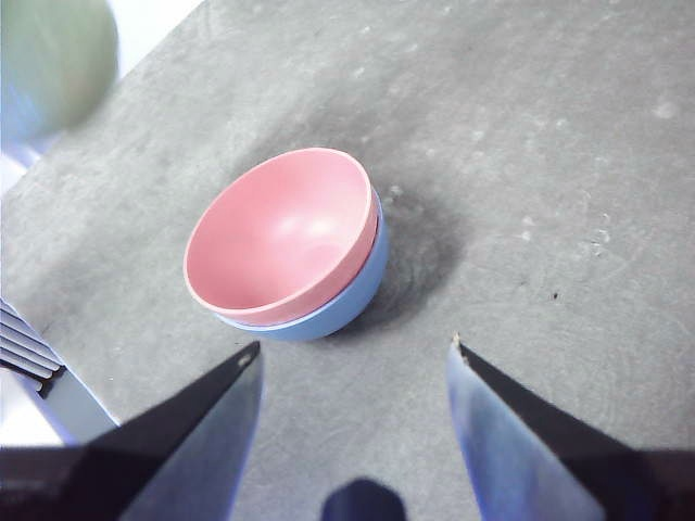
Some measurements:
### How far must I translate sideways so my jaws align with the blue bowl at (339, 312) in inches? Reply in plain English.
Measured sideways from the fingers, the position of the blue bowl is 0.4 in left.

### How deep is the blue bowl relative to the fingertips, in the gripper's pointing direction in inches? Reply in plain English.
The remaining forward travel before the fingers are even with the blue bowl is 6.2 in.

